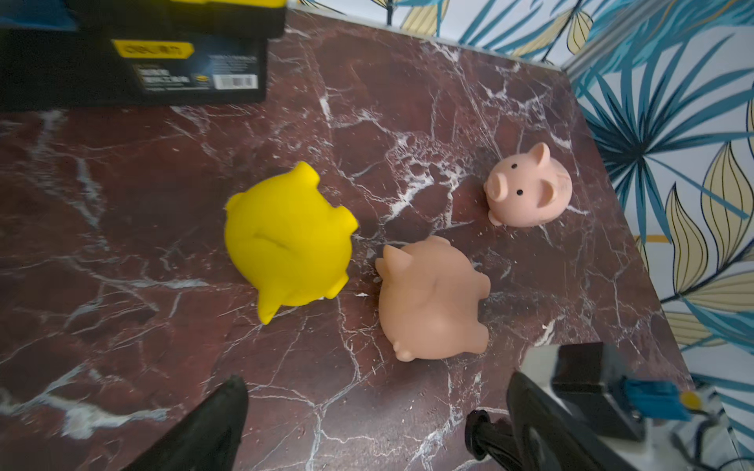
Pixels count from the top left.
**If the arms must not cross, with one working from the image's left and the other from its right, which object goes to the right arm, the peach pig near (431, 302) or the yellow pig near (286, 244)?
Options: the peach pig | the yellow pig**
the peach pig

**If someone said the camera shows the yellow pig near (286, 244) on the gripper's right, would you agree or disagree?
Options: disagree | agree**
disagree

